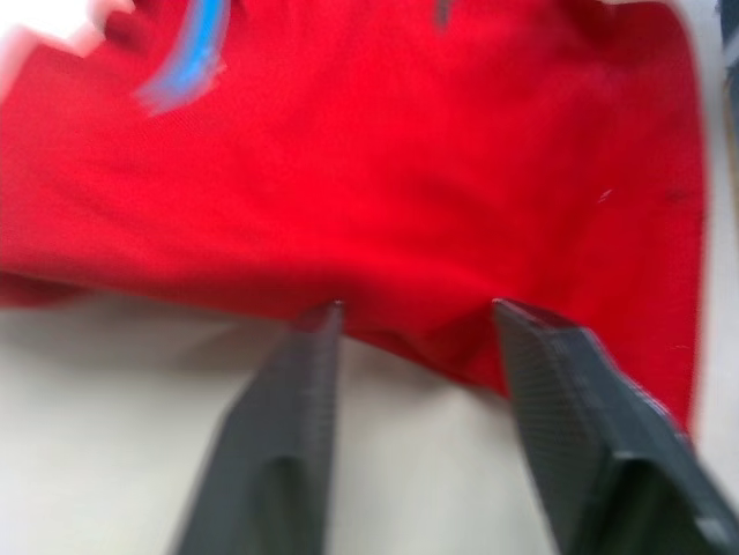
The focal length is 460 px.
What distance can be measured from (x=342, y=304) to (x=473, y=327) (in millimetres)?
31

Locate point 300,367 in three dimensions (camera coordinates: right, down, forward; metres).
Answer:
(-0.010, 0.014, 0.068)

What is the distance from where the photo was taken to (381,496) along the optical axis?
0.344ft

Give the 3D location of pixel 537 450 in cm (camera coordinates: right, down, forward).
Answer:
(2.7, 2.8, 7.2)

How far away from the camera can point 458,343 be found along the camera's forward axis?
0.344 feet

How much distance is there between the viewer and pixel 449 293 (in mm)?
103

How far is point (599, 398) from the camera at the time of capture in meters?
0.061

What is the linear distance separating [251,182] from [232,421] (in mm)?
75

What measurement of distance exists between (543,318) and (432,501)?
5.3cm

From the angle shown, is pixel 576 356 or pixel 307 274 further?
pixel 307 274

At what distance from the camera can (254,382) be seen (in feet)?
0.219

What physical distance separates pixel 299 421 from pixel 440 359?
0.177 feet

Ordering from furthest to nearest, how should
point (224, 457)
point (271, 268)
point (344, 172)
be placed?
point (344, 172) > point (271, 268) > point (224, 457)

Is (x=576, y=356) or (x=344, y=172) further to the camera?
(x=344, y=172)

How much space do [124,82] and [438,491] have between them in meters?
0.154

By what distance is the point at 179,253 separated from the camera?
0.099 meters

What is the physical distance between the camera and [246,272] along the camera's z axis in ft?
0.315

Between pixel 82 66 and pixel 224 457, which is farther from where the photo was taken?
pixel 82 66

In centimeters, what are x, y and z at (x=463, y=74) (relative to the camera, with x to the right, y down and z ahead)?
(3.4, -7.3, 16.4)

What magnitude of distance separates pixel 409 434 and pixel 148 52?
15.1 centimetres

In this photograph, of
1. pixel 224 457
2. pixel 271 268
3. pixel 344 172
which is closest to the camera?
pixel 224 457

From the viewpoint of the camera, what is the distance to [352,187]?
128mm

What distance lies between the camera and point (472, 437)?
0.362 ft
